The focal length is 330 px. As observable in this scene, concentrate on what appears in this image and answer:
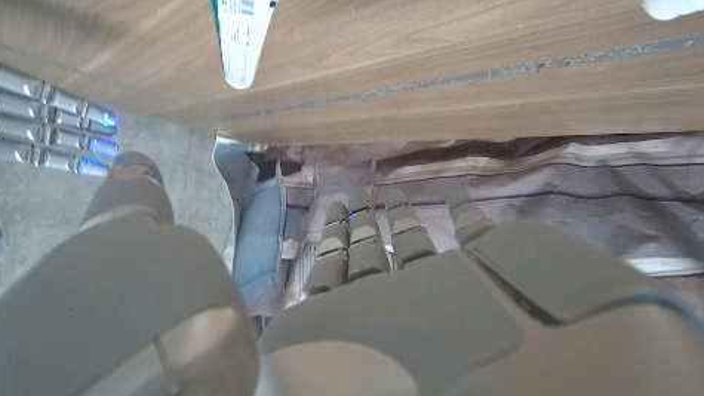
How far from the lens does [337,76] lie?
1.414 ft

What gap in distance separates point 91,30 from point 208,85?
17.2 cm

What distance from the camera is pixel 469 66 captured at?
1.170ft

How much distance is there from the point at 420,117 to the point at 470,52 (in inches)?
8.86

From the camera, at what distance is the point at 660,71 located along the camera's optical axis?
32.2cm

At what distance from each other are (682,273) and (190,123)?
101.6cm

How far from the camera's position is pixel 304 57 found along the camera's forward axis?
0.387 m

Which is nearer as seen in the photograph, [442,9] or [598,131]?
[442,9]

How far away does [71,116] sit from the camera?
325 millimetres

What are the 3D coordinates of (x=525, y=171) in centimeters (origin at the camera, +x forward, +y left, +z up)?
(57.1, -29.3, 4.1)

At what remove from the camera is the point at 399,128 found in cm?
63.7

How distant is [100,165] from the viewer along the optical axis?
1.148 feet

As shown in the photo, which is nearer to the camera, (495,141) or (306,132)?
(495,141)

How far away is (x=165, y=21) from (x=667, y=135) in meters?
0.658

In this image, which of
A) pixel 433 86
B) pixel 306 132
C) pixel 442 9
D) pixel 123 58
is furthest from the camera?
pixel 306 132

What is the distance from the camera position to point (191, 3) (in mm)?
309

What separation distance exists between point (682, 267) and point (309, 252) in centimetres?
63.8

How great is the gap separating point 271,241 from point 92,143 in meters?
0.637

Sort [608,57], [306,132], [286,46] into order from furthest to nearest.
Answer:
[306,132], [286,46], [608,57]

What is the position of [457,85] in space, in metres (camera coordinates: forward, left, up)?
(0.410, -0.128, 0.126)

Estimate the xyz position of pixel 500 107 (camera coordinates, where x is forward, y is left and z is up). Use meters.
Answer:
(0.460, -0.202, 0.113)

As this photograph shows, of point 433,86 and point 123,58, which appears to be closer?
point 433,86

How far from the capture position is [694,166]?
1.516ft
